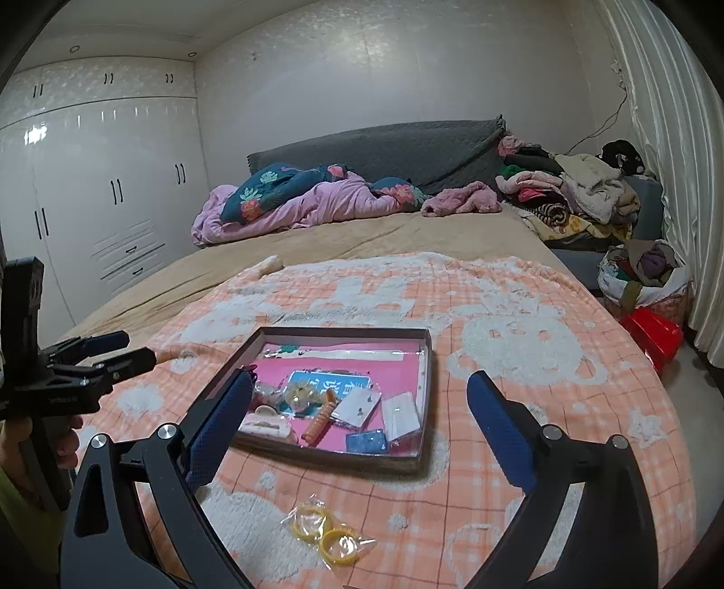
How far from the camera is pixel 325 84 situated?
185.7cm

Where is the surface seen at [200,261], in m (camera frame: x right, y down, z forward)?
(-0.847, -0.194, 1.301)

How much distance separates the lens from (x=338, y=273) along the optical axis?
774 millimetres

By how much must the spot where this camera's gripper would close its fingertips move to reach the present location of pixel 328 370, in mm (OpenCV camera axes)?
(-48, 74, 285)

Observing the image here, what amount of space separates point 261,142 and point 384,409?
2.696 m

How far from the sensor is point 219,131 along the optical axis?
228.2cm

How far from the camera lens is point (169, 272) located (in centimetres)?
121.3

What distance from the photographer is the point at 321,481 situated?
24.5 centimetres

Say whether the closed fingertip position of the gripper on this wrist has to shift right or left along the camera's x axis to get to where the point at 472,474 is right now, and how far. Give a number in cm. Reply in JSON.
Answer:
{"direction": "right", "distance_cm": 11.2}

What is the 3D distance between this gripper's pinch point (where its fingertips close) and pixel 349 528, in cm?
19.4

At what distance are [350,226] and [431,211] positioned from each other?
0.433m

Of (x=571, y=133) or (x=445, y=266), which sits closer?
(x=445, y=266)

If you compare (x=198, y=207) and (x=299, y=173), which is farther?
(x=198, y=207)

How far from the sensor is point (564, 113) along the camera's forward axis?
1348 mm

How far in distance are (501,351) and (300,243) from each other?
3.367 ft

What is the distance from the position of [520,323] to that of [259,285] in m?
0.658

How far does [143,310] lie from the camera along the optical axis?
0.793 metres

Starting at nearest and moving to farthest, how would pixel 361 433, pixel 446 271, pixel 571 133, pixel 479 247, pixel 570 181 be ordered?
pixel 361 433
pixel 446 271
pixel 479 247
pixel 570 181
pixel 571 133

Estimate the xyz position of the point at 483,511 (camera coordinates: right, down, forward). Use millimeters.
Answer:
(114, 198, 182)

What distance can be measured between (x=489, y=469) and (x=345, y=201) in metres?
1.470

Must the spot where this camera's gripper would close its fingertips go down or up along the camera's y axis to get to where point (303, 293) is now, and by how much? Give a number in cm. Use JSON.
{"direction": "up", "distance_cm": 4.7}

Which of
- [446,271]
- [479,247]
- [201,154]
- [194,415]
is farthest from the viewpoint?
[201,154]

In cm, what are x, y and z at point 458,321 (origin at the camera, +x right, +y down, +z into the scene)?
(18.2, 4.4, 48.9)

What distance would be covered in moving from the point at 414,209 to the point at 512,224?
596mm

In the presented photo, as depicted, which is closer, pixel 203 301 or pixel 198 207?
pixel 203 301

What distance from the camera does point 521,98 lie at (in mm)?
1451

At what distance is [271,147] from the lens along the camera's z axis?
2.246 meters
